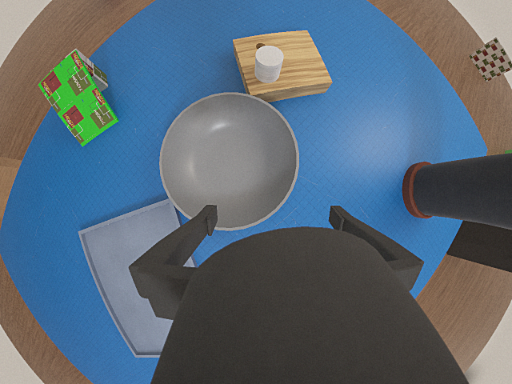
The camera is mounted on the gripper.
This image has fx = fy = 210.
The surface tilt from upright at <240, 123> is 54 degrees.
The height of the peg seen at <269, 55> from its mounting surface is 1.5 inches.
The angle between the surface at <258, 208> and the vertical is 36 degrees.
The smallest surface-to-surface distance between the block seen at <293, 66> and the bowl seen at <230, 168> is 0.3 inches.
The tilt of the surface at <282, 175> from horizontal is 53 degrees.
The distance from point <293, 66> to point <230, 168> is 6.1 inches.
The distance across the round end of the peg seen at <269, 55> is 1.2 inches.
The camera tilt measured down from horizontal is 88 degrees.
